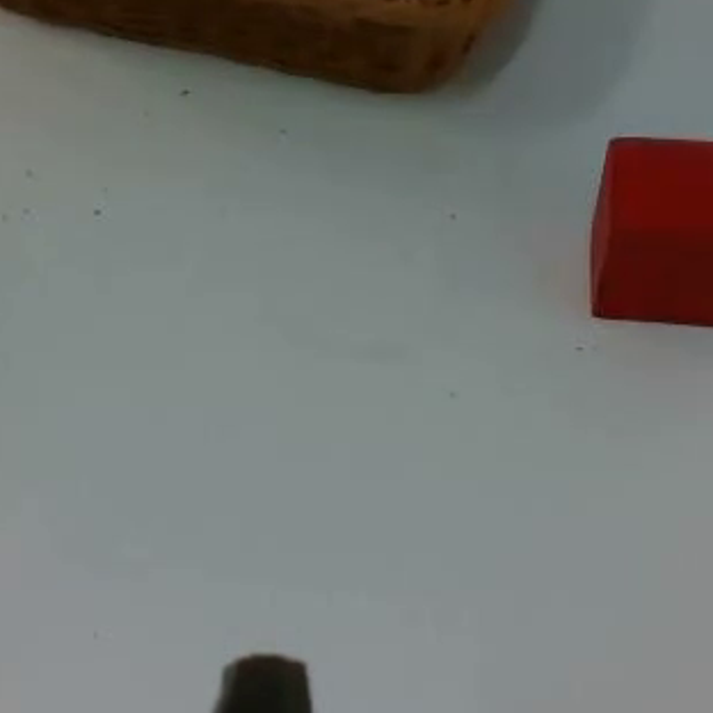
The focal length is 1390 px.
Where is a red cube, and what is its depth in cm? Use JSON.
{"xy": [675, 231], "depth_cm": 48.7}
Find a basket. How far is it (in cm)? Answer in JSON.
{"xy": [220, 3], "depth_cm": 60.0}
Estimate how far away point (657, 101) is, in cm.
60.7
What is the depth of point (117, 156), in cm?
59.9
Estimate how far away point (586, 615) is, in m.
0.44
